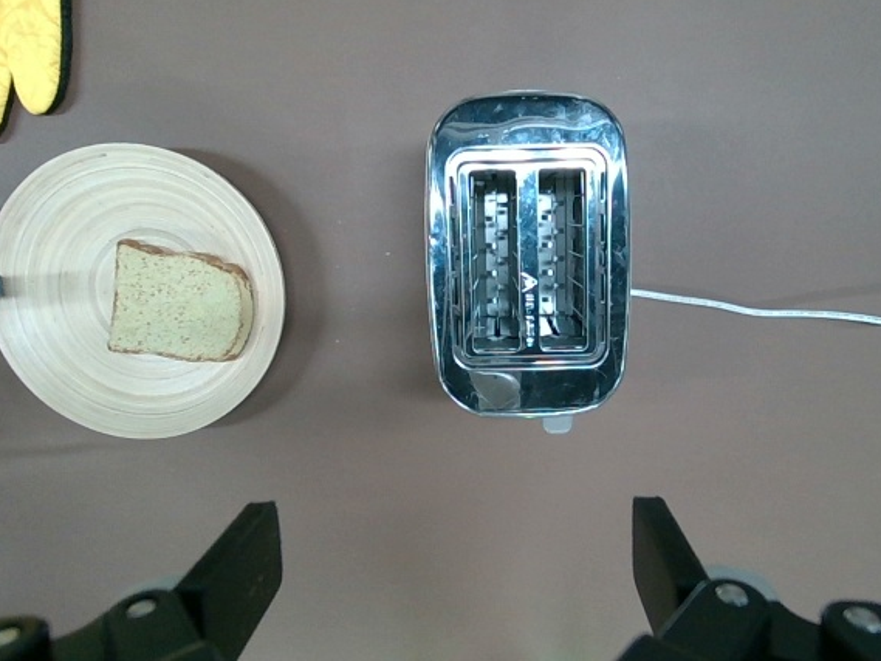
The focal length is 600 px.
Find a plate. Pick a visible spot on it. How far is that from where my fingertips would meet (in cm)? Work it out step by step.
Where the fingertips would meet: pixel (456, 510), depth: about 16.4 cm
Plate: pixel (98, 195), depth: about 60.7 cm
Forward = object depth - fingertip depth = 60.7 - 16.4 = 44.3 cm
Right of the fingertips: about -39.5 cm
Down from the fingertips: about -15.8 cm
Total distance = sqrt(forward^2 + right^2 + down^2) = sqrt(44.3^2 + (-39.5)^2 + (-15.8)^2) = 61.4 cm
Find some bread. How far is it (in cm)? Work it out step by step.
Pixel: (185, 305)
Edge pixels: (115, 295), (252, 311)
Apparent size = sqrt((252 - 115)^2 + (311 - 295)^2) = 138 px
Real size: about 14.8 cm
Depth = focal length * real size / apparent size = 600 * 14.8 / 138 = 64.3 cm
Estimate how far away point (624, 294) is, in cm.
46.1
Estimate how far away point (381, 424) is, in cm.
66.0
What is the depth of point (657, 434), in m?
0.660
